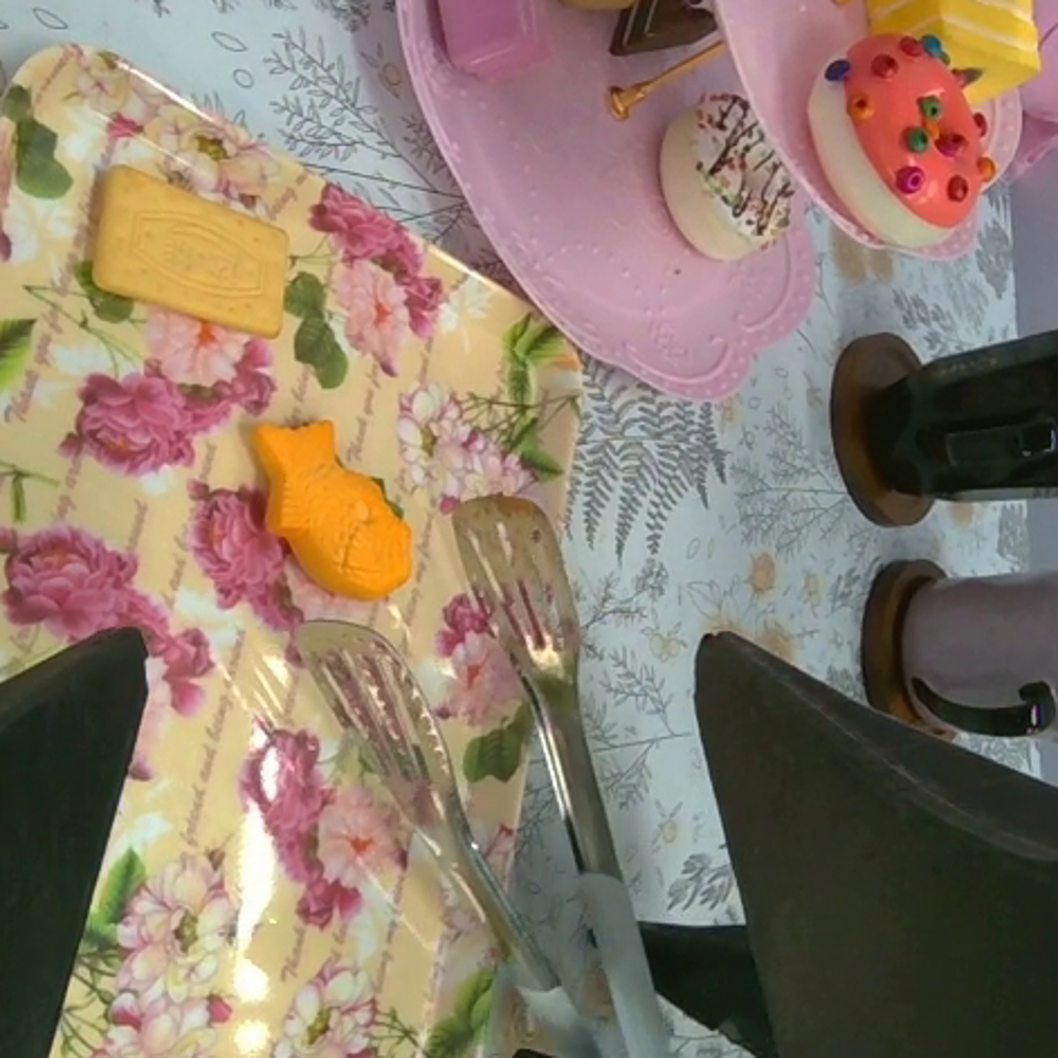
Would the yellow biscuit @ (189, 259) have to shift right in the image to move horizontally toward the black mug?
yes
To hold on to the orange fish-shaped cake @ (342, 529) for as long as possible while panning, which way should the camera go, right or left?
left
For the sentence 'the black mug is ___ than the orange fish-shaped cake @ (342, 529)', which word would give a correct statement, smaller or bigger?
bigger
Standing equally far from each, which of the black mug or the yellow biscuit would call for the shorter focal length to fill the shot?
the black mug
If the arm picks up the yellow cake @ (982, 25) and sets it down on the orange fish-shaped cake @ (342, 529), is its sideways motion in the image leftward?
yes
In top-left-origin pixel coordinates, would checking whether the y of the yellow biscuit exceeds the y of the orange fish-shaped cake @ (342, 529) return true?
no
